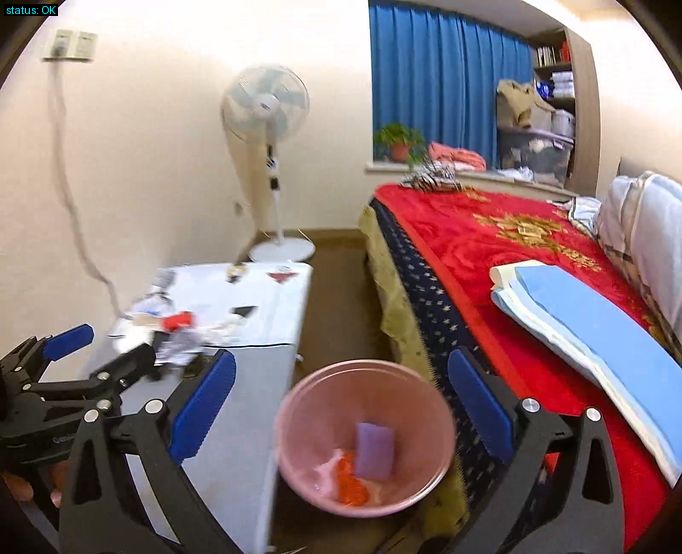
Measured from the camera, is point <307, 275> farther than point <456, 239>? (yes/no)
Yes.
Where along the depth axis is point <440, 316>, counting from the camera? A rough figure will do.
Approx. 374mm.
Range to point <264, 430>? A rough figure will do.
Approx. 298mm.
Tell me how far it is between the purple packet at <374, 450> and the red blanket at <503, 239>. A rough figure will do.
Approx. 537mm.
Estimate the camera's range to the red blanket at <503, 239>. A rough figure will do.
Approx. 513mm.
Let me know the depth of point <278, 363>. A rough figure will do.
Approx. 405mm.
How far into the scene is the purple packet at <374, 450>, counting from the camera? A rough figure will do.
Approx. 444mm.
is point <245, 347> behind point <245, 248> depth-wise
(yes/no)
No.
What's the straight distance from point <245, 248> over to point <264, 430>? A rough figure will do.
Approx. 1340mm.
